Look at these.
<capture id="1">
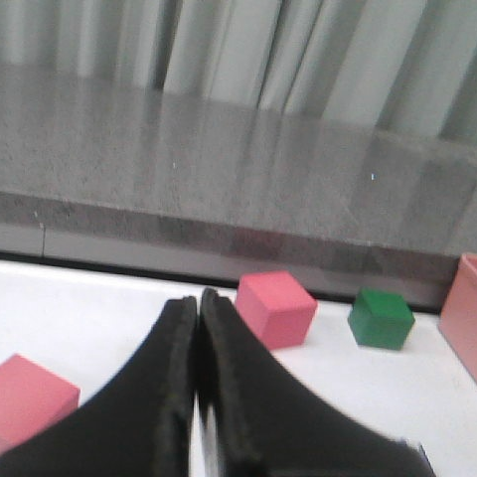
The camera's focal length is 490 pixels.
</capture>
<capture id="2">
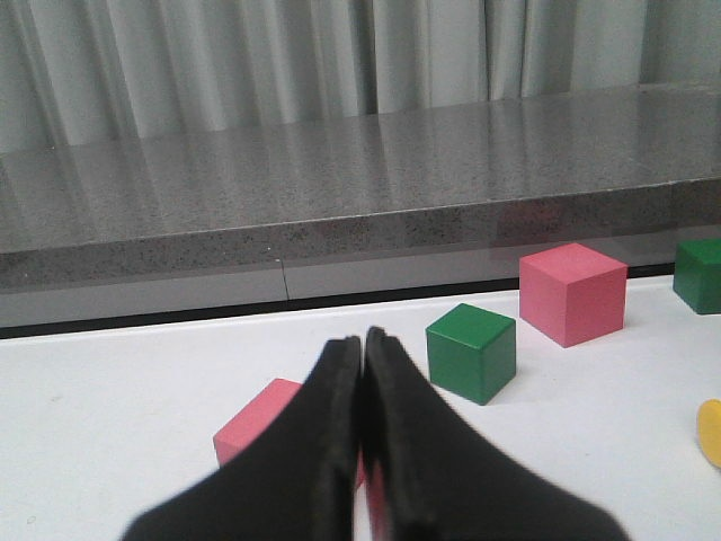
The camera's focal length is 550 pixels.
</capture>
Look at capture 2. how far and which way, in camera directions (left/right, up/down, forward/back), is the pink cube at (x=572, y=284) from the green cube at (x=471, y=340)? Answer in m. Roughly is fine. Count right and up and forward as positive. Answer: 0.09, 0.04, 0.04
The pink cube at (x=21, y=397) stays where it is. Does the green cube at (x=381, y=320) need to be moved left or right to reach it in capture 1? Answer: left
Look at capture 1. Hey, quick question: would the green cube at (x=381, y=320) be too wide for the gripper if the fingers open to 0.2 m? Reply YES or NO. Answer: NO
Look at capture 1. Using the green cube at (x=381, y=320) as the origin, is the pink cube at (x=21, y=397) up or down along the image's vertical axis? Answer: down
